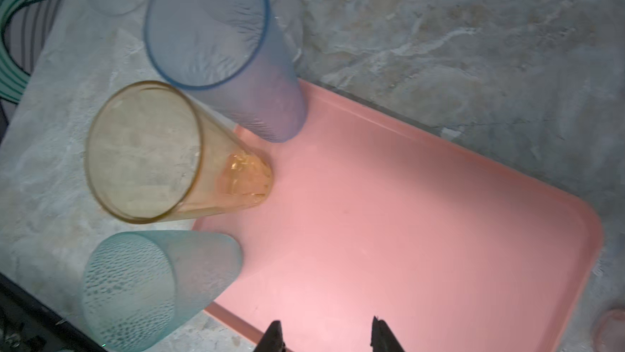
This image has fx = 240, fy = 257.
### If this photo were flipped top-to-bottom, on which side would the dimpled teal tumbler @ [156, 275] appear, left or right?
left

### Suppose you trimmed away the right half of the picture. Would most of the dimpled teal tumbler remain?
yes

